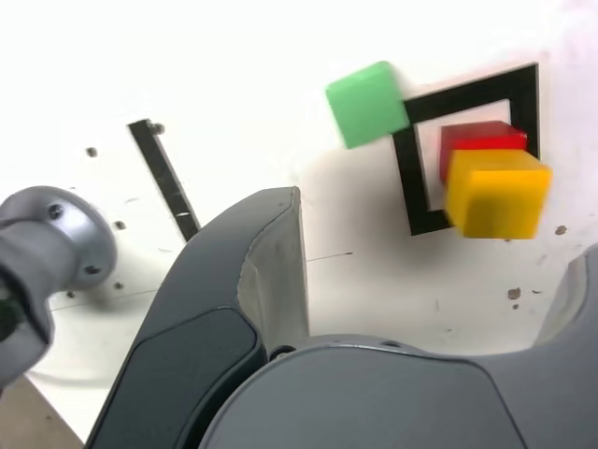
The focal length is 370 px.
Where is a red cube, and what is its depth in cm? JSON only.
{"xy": [476, 142], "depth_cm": 21.9}
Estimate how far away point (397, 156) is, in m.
0.269
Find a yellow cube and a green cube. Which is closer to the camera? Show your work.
Yellow cube: at (495, 192), depth ≈ 19.4 cm
Green cube: at (366, 104), depth ≈ 21.6 cm
Comparison: 19.4 < 21.6
Answer: yellow cube
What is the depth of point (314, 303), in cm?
33.8
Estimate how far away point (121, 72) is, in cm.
26.3
